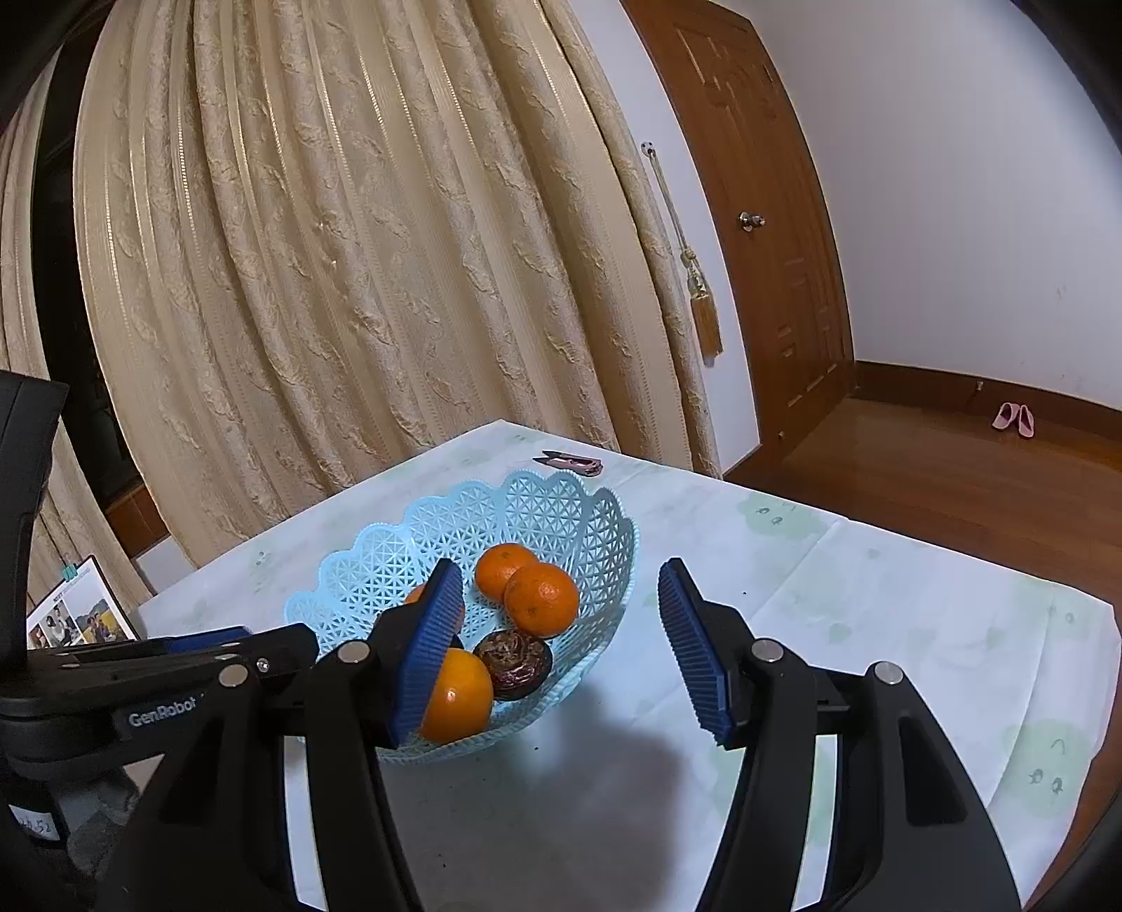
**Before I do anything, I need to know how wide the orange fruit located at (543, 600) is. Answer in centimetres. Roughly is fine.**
4 centimetres

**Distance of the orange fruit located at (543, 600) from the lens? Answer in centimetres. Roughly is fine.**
20 centimetres

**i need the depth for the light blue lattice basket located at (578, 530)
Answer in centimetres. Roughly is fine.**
25 centimetres

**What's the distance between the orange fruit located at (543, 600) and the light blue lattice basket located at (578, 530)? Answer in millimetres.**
58 millimetres

